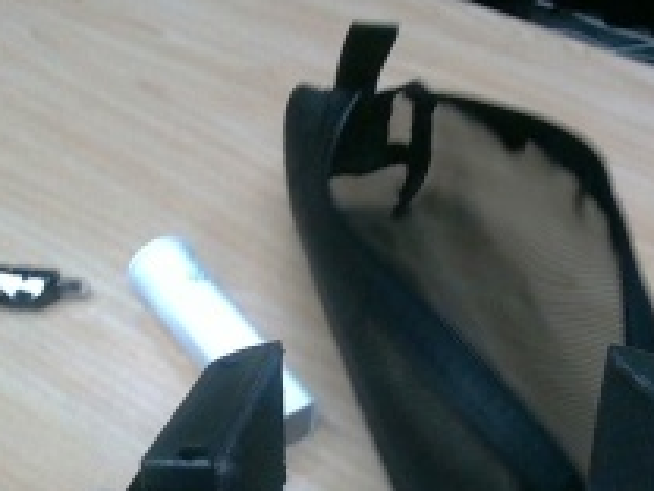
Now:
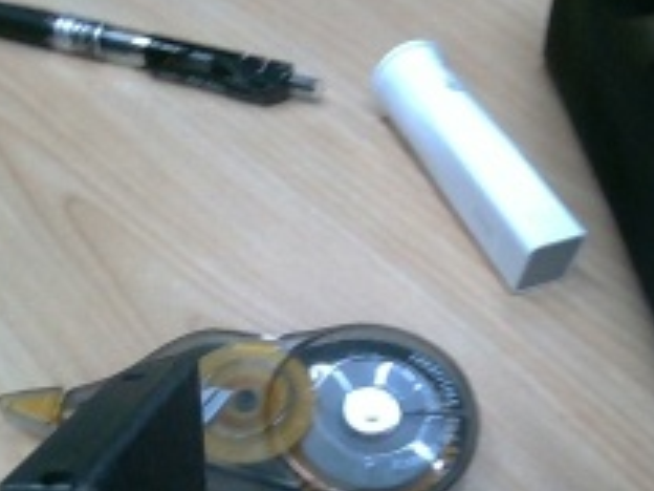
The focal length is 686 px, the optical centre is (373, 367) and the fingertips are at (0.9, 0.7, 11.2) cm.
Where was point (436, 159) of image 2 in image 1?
[188, 347]
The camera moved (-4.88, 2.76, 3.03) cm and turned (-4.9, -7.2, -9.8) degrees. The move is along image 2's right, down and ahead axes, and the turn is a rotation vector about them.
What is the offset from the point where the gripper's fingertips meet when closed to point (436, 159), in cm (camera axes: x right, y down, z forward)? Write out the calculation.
Same point in image 1: (188, 347)
Lens distortion: small
Without the rotation = (188, 347) rotated by (4.9, 7.2, 9.8) degrees = (287, 266)
Shift in x = 287 - 436 = -149 px
Pixels from centre = 287 - 373 = -86 px
Depth = (focal length * move right - pixels from centre * move ahead) / shift = (686 * (-4.88) - (-86) * 3.03) / (-149) = (-3347.68 - (-260.58)) / (-149) = -3087.1 / (-149) = 20.7 cm
Right of the camera = (x - centre x) * depth / focal length = (436 - 373) * 20.7 / 686 = 1.9 cm
Down from the camera = (y - centre y) * depth / focal length = (159 - 367) * 20.7 / 686 = -6.3 cm
From the fingertips = (right, down, depth) - fingertips = (1.9, -6.3, 20.7) - (0.9, 0.7, 11.2) = (1.0, -7.0, 9.5) cm
Between the fingers? no
